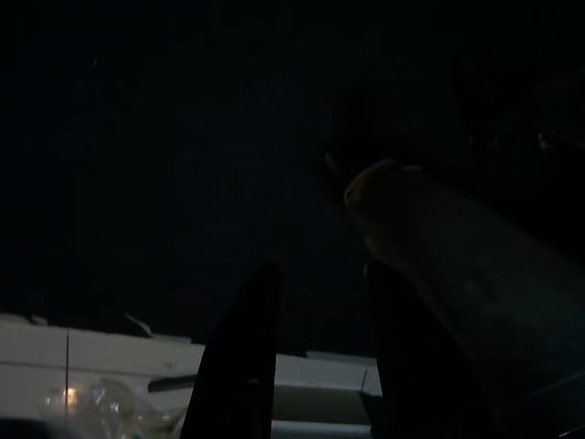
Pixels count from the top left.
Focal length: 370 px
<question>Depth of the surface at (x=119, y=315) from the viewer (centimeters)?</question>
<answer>67.1 cm</answer>
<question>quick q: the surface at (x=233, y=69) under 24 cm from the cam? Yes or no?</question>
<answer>No</answer>
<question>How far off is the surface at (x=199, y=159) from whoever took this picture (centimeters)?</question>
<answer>59.0 cm</answer>
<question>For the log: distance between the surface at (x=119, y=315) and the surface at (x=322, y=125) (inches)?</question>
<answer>19.4 in</answer>
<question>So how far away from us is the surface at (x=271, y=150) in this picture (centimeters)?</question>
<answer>58.5 cm</answer>
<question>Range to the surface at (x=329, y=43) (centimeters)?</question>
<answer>56.4 cm</answer>
